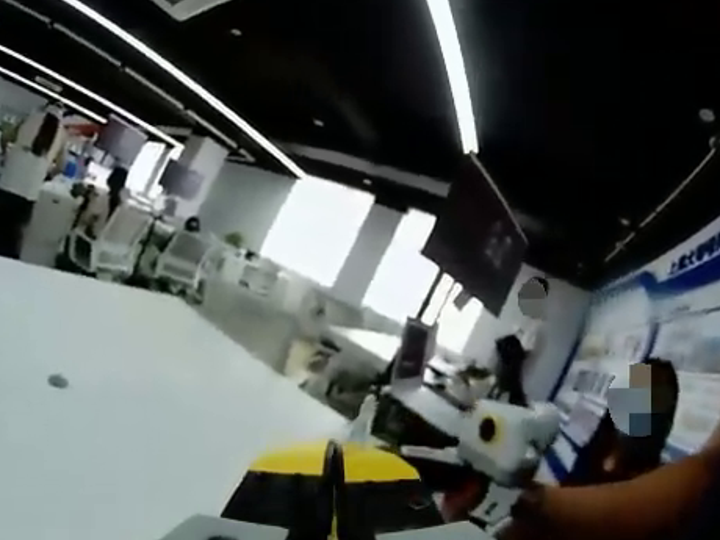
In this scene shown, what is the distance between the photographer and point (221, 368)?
800 mm

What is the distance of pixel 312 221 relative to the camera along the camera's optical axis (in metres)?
5.465

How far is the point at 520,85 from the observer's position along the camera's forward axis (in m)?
1.869

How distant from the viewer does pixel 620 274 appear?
118.16 inches

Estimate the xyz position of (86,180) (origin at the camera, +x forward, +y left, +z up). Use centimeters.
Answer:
(227.8, 256.8, 90.3)

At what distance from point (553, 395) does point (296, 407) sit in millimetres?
3888

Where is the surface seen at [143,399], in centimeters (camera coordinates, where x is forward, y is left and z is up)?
(47.3, 39.0, -23.3)

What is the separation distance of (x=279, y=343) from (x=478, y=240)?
766 mm

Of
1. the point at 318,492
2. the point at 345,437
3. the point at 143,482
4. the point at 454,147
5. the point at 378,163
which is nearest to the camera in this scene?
the point at 318,492

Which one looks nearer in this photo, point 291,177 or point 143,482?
point 143,482

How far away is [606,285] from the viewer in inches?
134.61

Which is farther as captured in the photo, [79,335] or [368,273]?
[368,273]

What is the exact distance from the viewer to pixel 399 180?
14.027 ft

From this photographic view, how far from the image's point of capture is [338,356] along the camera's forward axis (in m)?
2.346

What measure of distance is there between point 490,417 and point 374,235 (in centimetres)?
494.7

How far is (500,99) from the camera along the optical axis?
2.121 metres

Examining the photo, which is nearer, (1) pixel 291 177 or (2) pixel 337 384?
(2) pixel 337 384

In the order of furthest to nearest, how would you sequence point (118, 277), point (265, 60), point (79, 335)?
point (265, 60)
point (118, 277)
point (79, 335)

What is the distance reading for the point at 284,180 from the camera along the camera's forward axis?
5.631 metres

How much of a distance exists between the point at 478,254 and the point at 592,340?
3.195 meters

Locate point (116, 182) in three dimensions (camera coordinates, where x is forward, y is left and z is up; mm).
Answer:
(2114, 1971, 755)

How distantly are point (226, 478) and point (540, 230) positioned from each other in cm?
419.3

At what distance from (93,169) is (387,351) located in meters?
3.209
